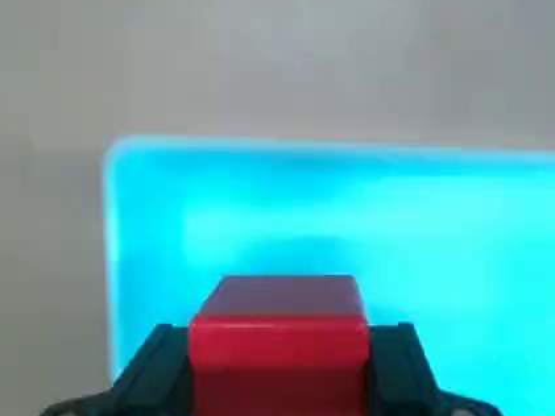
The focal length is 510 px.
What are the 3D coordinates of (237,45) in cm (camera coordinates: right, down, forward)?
(-2.4, -10.0, 31.1)

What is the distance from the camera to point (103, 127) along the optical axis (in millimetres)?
328

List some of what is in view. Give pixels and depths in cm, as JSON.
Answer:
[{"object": "red block", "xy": [278, 374], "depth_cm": 12.7}]

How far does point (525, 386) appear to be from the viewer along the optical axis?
0.355 meters

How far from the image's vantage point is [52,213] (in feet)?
1.124

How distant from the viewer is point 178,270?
0.337m

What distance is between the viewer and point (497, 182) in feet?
1.053

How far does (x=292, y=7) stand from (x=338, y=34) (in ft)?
0.107

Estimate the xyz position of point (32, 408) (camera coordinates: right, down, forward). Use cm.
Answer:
(-17.1, 14.1, 37.8)

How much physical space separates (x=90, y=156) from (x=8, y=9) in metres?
0.099

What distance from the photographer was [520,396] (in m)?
0.357

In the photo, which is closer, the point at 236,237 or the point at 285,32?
the point at 285,32

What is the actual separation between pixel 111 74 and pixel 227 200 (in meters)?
0.106

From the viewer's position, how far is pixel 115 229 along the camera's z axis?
243mm

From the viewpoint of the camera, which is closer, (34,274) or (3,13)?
(3,13)

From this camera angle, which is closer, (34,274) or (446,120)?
(446,120)

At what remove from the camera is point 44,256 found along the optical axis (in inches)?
13.77

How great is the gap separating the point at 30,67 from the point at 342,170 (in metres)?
0.203
